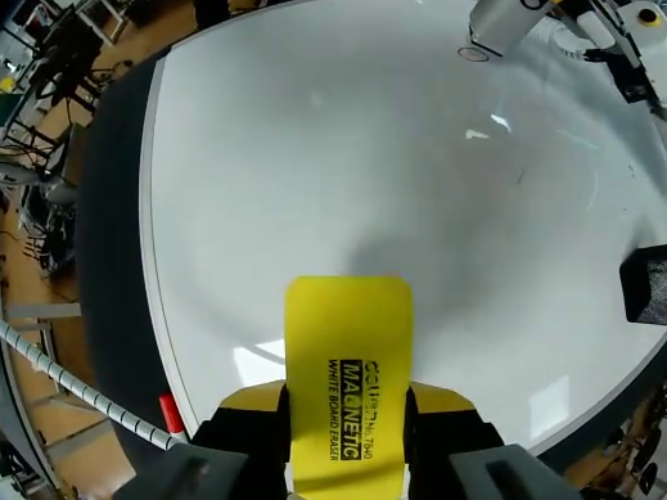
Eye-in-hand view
Depth reading at the surface at (x=354, y=436) (cm)? Number only.
9
Less than 30 cm between the lens and the surface at (x=351, y=86)? Yes or no?
Yes.
Is the surface at (x=139, y=287) in excess of 12 cm from the lens? Yes or no?
Yes.
Give me the depth of the surface at (x=147, y=315). Measure in cm. Number only.
20
Based on this photo, what's the distance between the surface at (x=293, y=136) and the surface at (x=351, y=86) (cm)? Number only.
7
From where this photo was taken, how far away is the surface at (x=293, y=136) (cm)? Number only.
21
